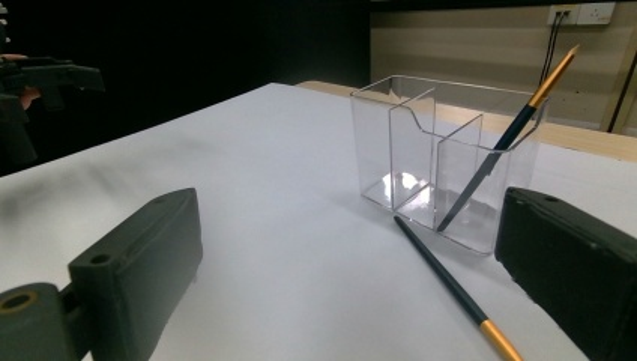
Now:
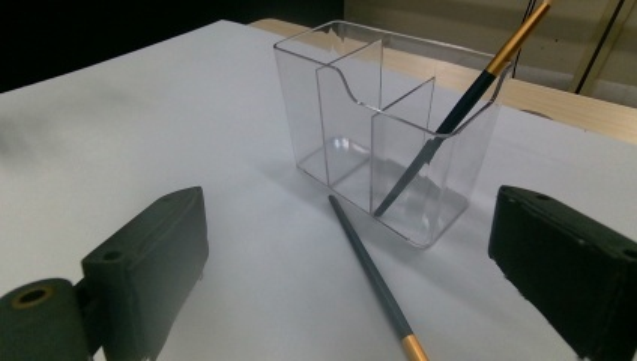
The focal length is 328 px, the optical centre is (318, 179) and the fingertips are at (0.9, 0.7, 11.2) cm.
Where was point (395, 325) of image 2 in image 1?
[471, 313]
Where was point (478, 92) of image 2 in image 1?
[524, 120]
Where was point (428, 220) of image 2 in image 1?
[489, 229]
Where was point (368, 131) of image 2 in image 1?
[434, 156]
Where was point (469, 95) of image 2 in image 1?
[516, 122]
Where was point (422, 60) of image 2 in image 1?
[460, 111]
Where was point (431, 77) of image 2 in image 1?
[480, 114]
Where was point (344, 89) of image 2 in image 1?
[414, 123]
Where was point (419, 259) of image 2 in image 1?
[483, 264]
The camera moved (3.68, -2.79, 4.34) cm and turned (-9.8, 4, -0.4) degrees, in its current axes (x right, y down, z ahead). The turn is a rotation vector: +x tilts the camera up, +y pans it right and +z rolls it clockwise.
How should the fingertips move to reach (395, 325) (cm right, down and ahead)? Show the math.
In image 1: (471, 313)
Lens distortion: small
Corrected for the turn = (471, 313) rotated by (9.8, -4, 0.4) degrees = (436, 249)
Disparity in y = 249 − 325 = -76 px
Pixels from centre = 249 − 179 = 70 px
Depth = (focal length × move down − pixels from centre × move ahead) / disparity = (328 × (-2.79) − 70 × 4.34) / (-76) = (-915.12 − 303.8) / (-76) = -1218.92 / (-76) = 16.0 cm
Right of the camera = (x − centre x) × depth / focal length = (395 − 318) × 16.0 / 328 = 3.8 cm
Down from the camera = (y − centre y) × depth / focal length = (325 − 179) × 16.0 / 328 = 7.1 cm
Offset = (right, down, depth) − fingertips = (3.8, 7.1, 16.0) − (0.9, 0.7, 11.2) = (2.9, 6.4, 4.8) cm
Between the fingers? no
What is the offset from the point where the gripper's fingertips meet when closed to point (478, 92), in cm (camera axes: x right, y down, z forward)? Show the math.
In image 1: (524, 120)
Lens distortion: small
Corrected for the turn = (524, 120) rotated by (9.8, -4, 0.4) degrees = (502, 65)
Disparity in y = 65 − 92 = -27 px
Pixels from centre = 65 − 179 = -114 px
Depth = (focal length × move down − pixels from centre × move ahead) / disparity = (328 × (-2.79) − (-114) × 4.34) / (-27) = (-915.12 − (-494.76)) / (-27) = -420.36 / (-27) = 15.6 cm
Right of the camera = (x − centre x) × depth / focal length = (478 − 318) × 15.6 / 328 = 7.6 cm
Down from the camera = (y − centre y) × depth / focal length = (92 − 179) × 15.6 / 328 = -4.1 cm
Offset = (right, down, depth) − fingertips = (7.6, -4.1, 15.6) − (0.9, 0.7, 11.2) = (6.7, -4.8, 4.4) cm
Between the fingers? no
